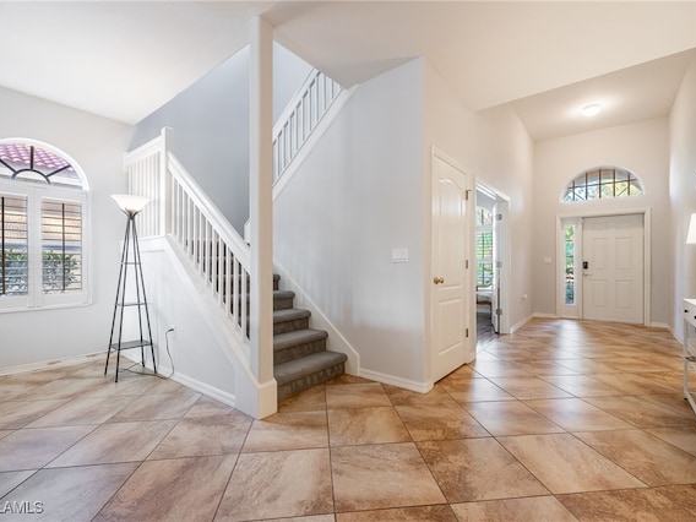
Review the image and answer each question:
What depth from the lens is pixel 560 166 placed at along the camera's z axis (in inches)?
245

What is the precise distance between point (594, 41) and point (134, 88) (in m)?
4.04

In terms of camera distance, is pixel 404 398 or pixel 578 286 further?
pixel 578 286

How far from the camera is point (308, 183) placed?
347 centimetres

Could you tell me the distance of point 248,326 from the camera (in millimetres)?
2654

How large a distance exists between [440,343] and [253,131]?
2402mm

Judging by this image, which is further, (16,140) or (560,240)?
(560,240)

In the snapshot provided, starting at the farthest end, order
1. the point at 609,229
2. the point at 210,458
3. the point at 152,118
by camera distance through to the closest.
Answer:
1. the point at 609,229
2. the point at 152,118
3. the point at 210,458

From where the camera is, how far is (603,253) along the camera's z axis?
588 centimetres

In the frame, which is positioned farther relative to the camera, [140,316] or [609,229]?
[609,229]

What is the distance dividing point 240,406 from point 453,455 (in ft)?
4.86

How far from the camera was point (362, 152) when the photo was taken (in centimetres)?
306

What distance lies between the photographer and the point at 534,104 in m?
4.94

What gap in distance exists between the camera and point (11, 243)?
316 centimetres

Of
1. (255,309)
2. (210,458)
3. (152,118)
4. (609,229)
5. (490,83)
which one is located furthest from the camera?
(609,229)

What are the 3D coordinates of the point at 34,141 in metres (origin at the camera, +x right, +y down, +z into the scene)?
(-3.21, -1.22, 3.34)

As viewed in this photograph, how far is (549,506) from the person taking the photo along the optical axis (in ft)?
4.74

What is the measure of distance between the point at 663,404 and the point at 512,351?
1565 millimetres

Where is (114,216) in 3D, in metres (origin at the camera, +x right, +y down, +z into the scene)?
(-2.76, -0.53, 3.84)

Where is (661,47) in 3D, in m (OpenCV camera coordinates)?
(2.48, -1.69, 2.54)

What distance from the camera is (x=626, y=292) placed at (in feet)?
18.5

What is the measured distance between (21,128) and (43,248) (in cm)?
120

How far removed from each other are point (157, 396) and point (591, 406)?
11.1 ft
